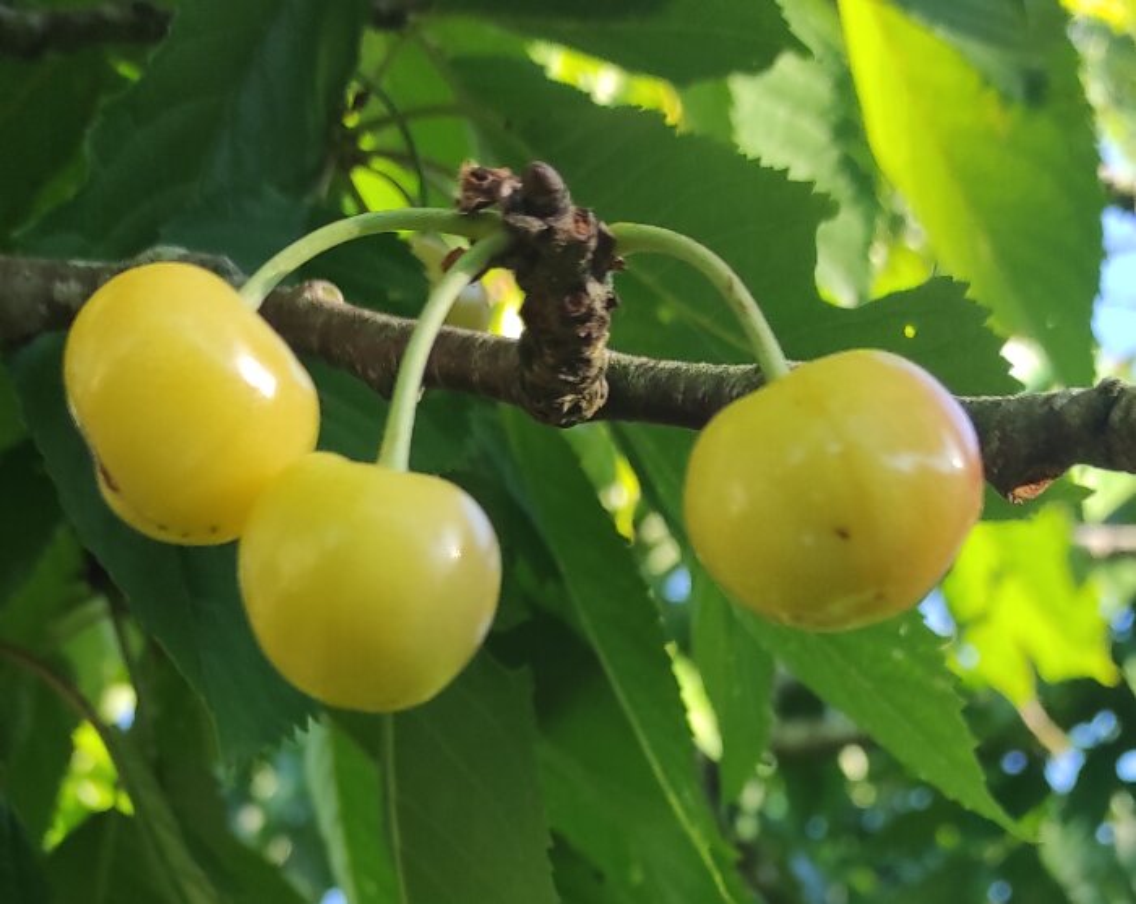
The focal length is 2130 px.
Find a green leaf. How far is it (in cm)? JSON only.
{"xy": [731, 229], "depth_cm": 20.5}
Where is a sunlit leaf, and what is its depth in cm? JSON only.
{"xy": [1028, 609], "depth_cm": 34.3}
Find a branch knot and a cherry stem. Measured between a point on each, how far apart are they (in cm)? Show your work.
Branch knot: at (552, 286), depth ≈ 14.8 cm
Cherry stem: at (361, 231), depth ≈ 14.8 cm
Difference in the image plane ≈ 1.4 cm
Depth difference = 14.8 - 14.8 = 0.0 cm
Straight-line distance = √(difference in the image plane² + depth difference²) = √(1.4² + 0.0²) = 1.4 cm
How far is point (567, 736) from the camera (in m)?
0.247
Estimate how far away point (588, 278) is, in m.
0.148
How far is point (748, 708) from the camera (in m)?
0.232
